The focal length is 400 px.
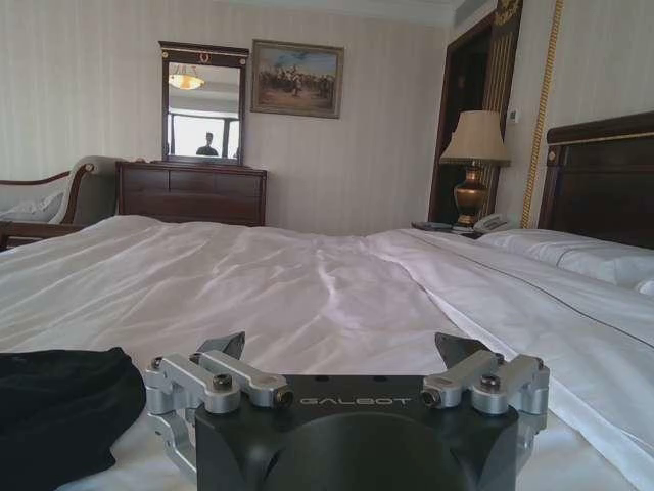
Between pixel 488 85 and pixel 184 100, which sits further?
pixel 184 100

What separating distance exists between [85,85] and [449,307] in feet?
12.097

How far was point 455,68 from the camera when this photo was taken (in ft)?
11.487

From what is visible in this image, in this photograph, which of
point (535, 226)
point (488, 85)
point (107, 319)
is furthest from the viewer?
point (488, 85)

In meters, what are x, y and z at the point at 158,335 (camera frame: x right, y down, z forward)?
(-0.245, 0.129, 0.597)

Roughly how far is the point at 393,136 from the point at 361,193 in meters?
0.604

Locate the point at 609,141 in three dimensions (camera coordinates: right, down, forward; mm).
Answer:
(1236, -462, 1702)

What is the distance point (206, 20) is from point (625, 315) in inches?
144.97

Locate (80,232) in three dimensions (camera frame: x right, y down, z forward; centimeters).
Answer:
(-77.7, -5.2, 127.3)

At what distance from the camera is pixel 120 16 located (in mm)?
3259

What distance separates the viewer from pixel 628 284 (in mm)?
1183

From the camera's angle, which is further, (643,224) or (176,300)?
(643,224)

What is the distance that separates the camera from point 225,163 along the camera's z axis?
353.7cm

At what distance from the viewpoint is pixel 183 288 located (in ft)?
2.704

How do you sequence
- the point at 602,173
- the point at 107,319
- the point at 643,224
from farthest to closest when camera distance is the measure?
the point at 602,173 > the point at 643,224 > the point at 107,319

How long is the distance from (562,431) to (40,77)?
416.7 cm

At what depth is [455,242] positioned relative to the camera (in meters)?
1.321

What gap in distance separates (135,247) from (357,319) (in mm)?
767

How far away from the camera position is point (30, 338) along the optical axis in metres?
0.573

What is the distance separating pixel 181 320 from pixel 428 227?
1.948m

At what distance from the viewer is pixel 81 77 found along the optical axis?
330.4cm

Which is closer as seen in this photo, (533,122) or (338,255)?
(338,255)

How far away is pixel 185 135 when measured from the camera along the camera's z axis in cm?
345.4
